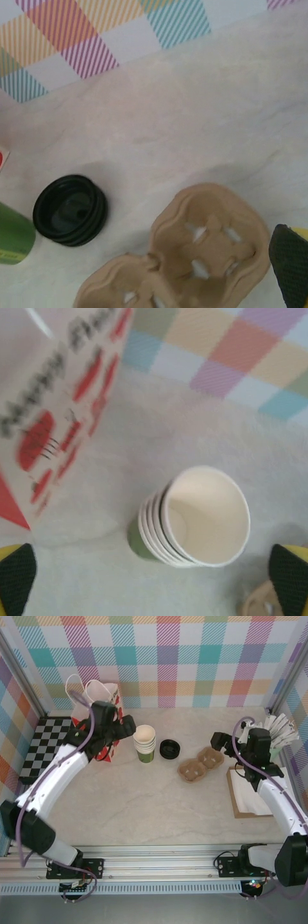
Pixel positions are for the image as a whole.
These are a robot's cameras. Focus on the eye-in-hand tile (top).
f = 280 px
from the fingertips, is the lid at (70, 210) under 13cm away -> nope
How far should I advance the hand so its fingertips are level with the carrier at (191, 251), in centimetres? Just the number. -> 14.8
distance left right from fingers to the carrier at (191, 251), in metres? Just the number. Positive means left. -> -0.063
